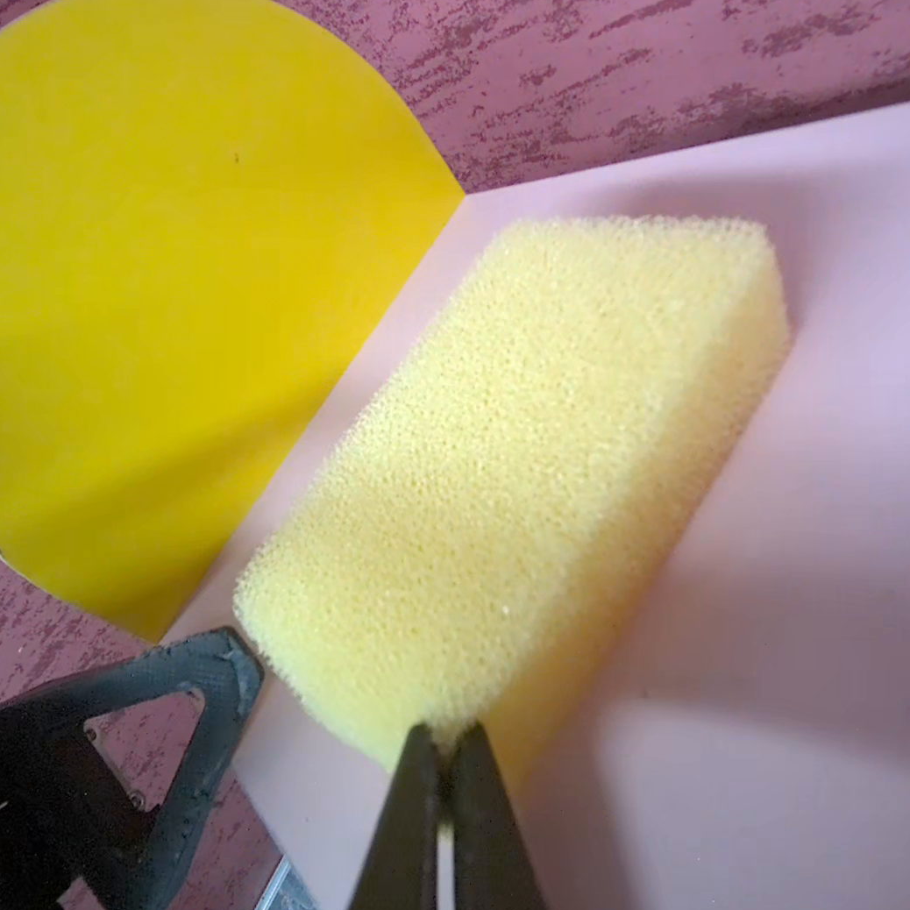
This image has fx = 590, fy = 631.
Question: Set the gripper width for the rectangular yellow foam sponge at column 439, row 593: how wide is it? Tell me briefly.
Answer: Just about 0.067 m.

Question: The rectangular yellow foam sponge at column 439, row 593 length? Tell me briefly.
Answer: 0.106 m end to end.

